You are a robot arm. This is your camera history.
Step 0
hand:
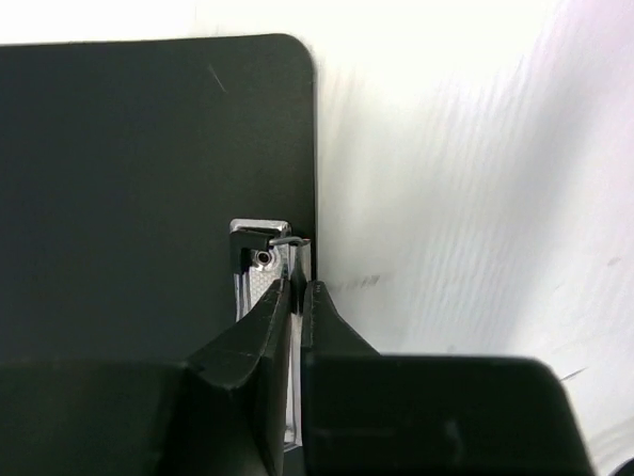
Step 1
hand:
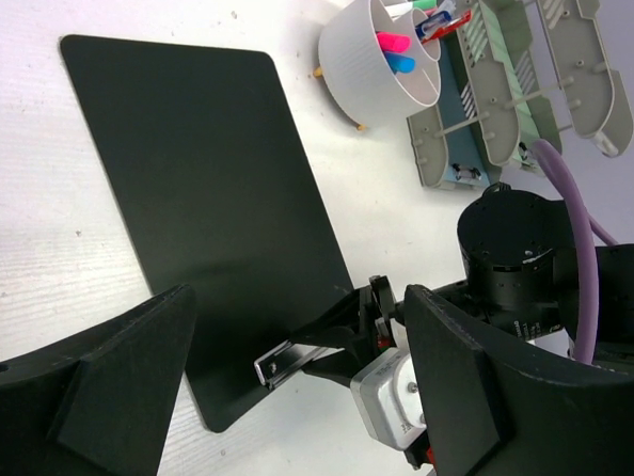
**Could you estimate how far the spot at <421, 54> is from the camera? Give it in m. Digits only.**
0.455

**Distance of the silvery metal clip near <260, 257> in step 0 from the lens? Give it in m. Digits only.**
0.147

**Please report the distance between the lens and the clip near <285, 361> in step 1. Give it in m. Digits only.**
0.364

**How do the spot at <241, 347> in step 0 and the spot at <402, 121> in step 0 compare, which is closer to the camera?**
spot at <241, 347> in step 0

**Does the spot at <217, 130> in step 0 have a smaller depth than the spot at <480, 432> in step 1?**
No

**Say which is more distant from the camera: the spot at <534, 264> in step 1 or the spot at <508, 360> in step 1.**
spot at <534, 264> in step 1

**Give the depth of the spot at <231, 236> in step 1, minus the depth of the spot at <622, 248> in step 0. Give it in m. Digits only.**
0.221

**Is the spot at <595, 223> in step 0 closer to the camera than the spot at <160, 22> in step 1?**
Yes

